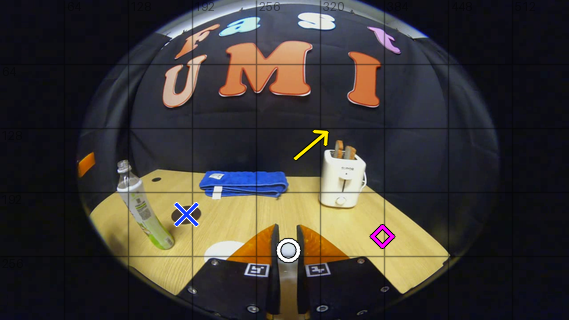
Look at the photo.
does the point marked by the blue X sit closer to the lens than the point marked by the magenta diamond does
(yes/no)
No.
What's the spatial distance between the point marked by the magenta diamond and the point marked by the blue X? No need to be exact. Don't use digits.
Fifty-four centimetres.
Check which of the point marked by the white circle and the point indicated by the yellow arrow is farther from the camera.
The point indicated by the yellow arrow.
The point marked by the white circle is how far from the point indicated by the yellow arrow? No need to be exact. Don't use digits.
Fifty-nine centimetres.
